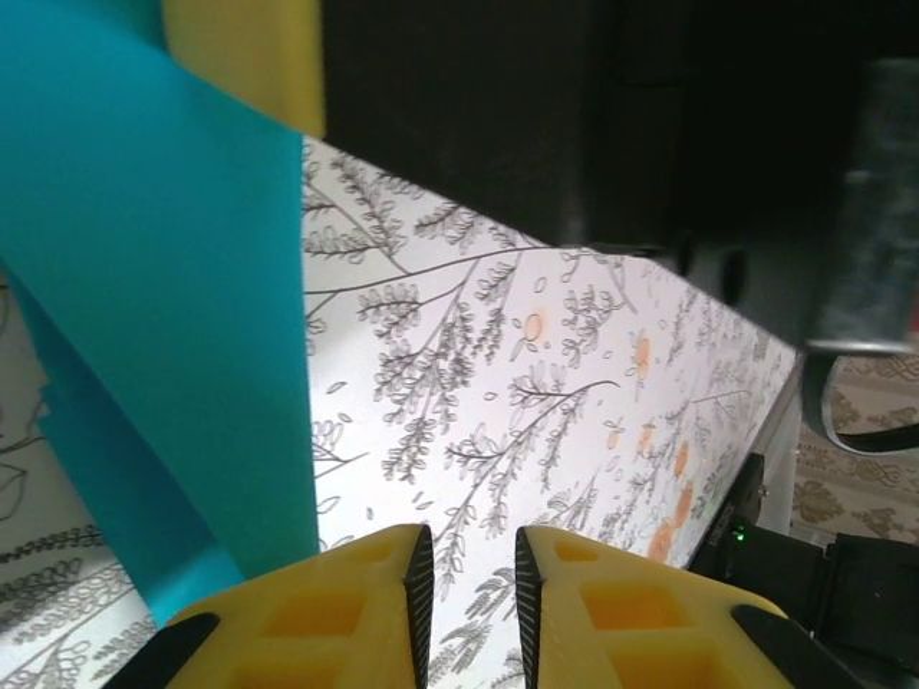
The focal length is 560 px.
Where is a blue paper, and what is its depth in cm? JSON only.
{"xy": [158, 287], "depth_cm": 9.1}
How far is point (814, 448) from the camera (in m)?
0.67
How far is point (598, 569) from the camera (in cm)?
7.2
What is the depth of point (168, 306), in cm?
9.3
